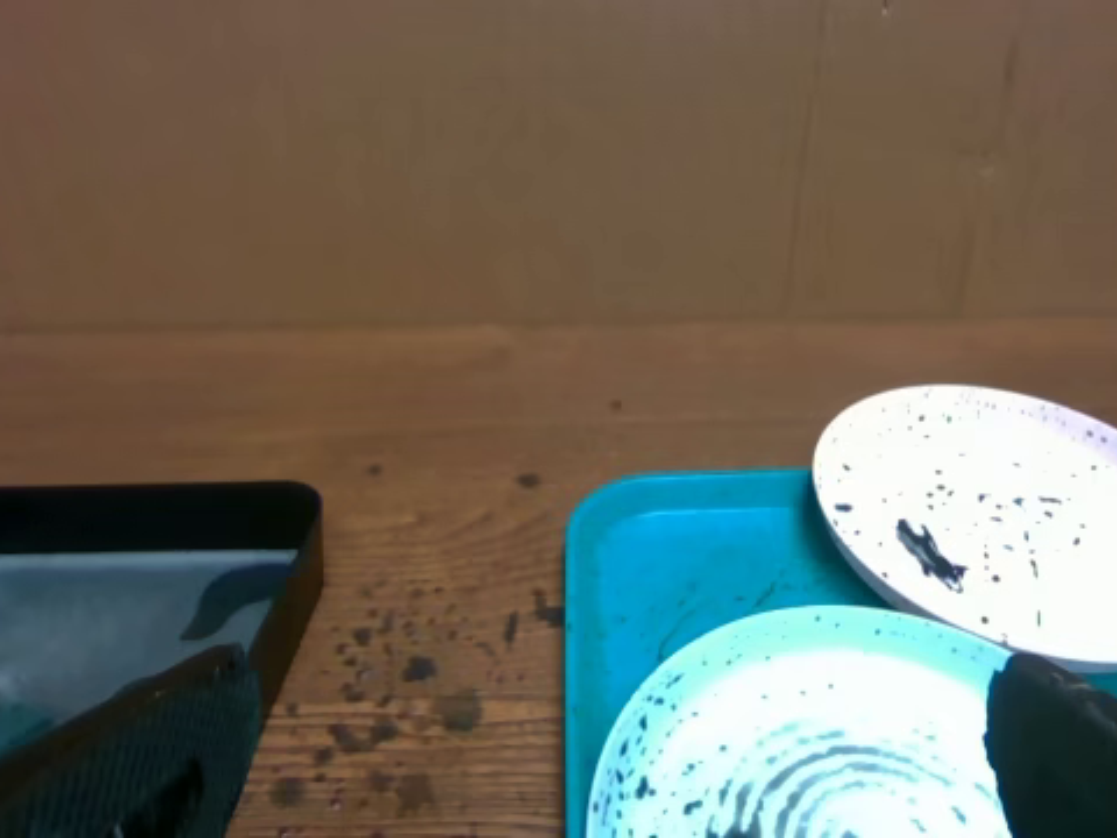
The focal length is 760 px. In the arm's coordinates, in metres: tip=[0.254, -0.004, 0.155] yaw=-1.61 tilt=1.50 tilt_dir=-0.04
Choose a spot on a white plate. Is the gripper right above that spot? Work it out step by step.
White plate: at (1094, 545)
Where the gripper would land: below the image
Offset right in the image ≈ 0.223 m
Offset up in the image ≈ 0.212 m
Image right, in the arm's axes = (cos(yaw), sin(yaw)) = (cos(-1.61), sin(-1.61)) = (-0.039, -0.999)
Image up, in the arm's axes = (-sin(yaw), cos(yaw)) = (0.999, -0.039)
Move = offset right × image right + offset up × image up = 0.223 × (-0.039, -0.999) + 0.212 × (0.999, -0.039) = (0.203, -0.231) m
Target = tip + move = (0.254, -0.004) + (0.203, -0.231) = (0.457, -0.235) m
Distance to move = √(0.203² + (-0.231)²) = 0.308 m
Lined up (within 0.02 m)? 0.308 ≥ 0.02, so no
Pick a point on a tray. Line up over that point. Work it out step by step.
Tray: at (696, 548)
Where the gripper would land: below the image
Offset right in the image ≈ 0.037 m
Offset up in the image ≈ 0.222 m
Image right, in the arm's axes = (cos(yaw), sin(yaw)) = (cos(-1.61), sin(-1.61)) = (-0.039, -0.999)
Image up, in the arm's axes = (-sin(yaw), cos(yaw)) = (0.999, -0.039)
Move = offset right × image right + offset up × image up = 0.037 × (-0.039, -0.999) + 0.222 × (0.999, -0.039) = (0.220, -0.046) m
Target = tip + move = (0.254, -0.004) + (0.220, -0.046) = (0.474, -0.050) m
Distance to move = √(0.220² + (-0.046)²) = 0.225 m
Lined up before moving (within 0.02 m)? 0.225 ≥ 0.02, so no
